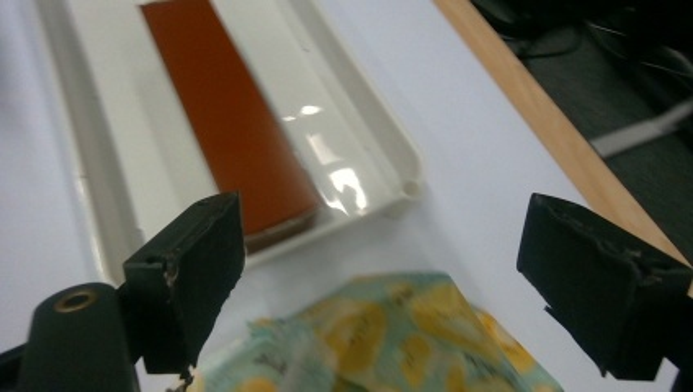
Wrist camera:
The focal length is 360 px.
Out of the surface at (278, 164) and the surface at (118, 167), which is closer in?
The surface at (278, 164), it seems.
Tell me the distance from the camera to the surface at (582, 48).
The camera is 149.9 cm from the surface at (582, 48).
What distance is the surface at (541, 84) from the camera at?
It's about 133.7 cm away.
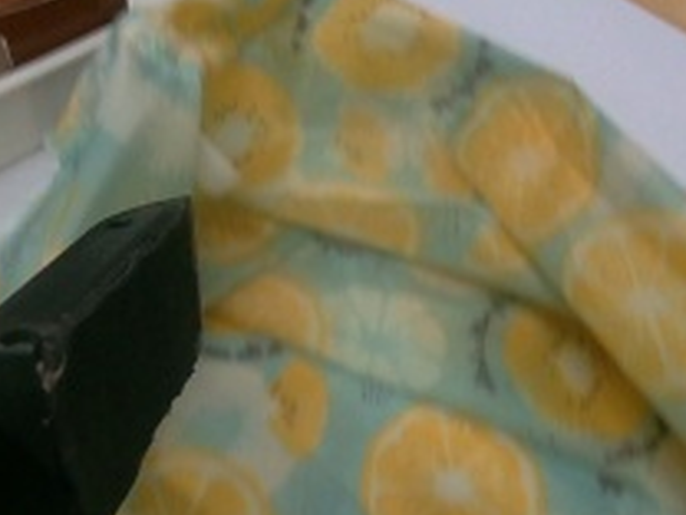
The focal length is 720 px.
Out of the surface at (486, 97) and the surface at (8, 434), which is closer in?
The surface at (8, 434), it seems.
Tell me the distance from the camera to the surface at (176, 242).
The camera is 9.1 cm from the surface at (176, 242).
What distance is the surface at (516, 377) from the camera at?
It's about 21.9 cm away.
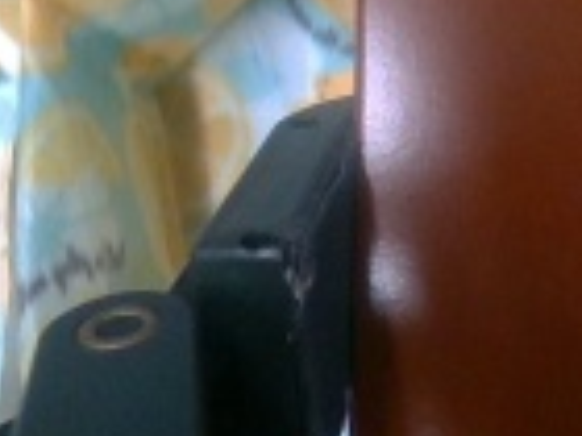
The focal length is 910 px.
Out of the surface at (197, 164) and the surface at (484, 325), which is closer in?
The surface at (484, 325), it seems.
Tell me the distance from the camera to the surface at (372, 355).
The camera is 8.4 cm from the surface at (372, 355).
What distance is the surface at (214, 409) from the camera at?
It's about 7.6 cm away.
